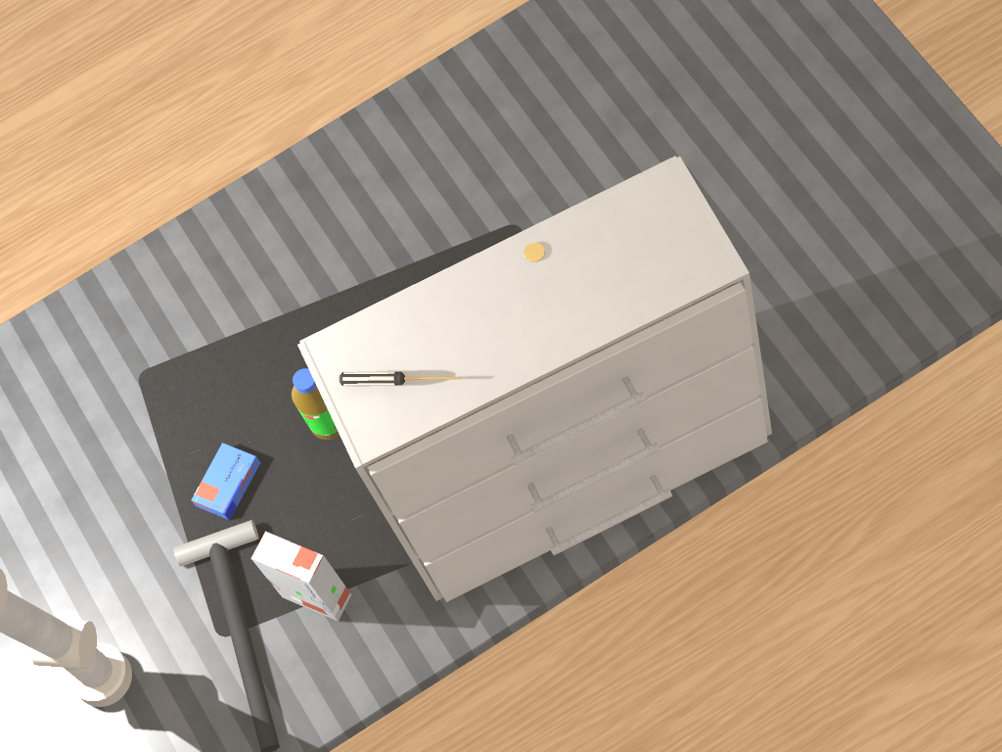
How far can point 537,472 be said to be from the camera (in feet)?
8.552

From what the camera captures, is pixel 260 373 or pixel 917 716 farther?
pixel 917 716

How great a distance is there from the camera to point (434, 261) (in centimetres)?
304.0

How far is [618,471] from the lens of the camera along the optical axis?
2.709m

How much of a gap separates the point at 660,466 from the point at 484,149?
601mm

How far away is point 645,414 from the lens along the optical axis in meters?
2.602

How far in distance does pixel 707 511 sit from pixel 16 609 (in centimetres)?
136.5

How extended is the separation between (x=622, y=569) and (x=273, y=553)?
0.946 m

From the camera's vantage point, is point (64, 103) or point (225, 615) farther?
point (64, 103)

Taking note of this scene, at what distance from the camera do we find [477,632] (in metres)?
2.808

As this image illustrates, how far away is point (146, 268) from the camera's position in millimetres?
3115

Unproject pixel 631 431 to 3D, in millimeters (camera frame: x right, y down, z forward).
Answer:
(157, 66, 2625)

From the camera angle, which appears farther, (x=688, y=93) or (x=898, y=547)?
(x=898, y=547)

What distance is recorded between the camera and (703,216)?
2473 mm

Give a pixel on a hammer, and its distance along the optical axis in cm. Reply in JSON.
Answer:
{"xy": [236, 619], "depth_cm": 284.3}

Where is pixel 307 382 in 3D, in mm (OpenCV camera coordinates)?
(-251, 8, 2838)

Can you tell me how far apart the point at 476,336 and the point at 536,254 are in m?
0.120

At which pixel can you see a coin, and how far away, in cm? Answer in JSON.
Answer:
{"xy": [534, 252], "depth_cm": 248.8}

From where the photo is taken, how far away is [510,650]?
3.515 metres
